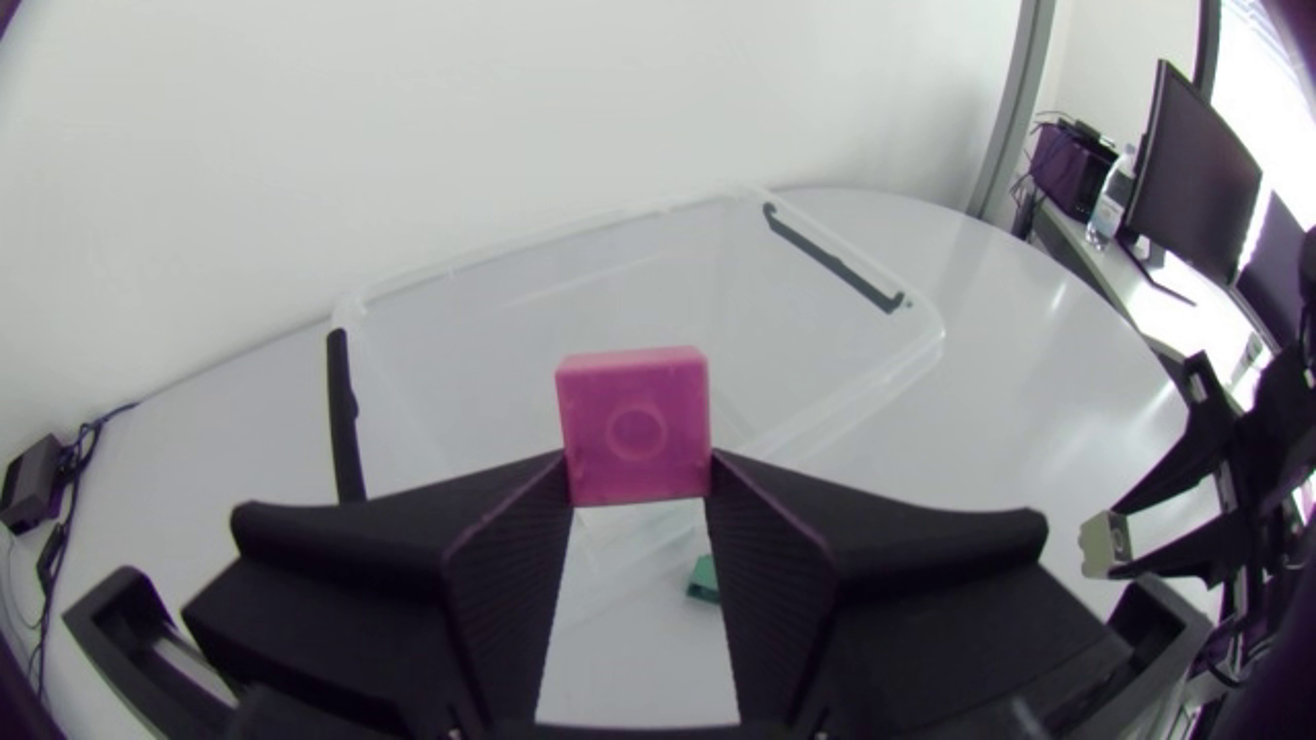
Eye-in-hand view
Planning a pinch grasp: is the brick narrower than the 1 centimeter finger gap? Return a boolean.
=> False
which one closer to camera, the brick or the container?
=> The brick
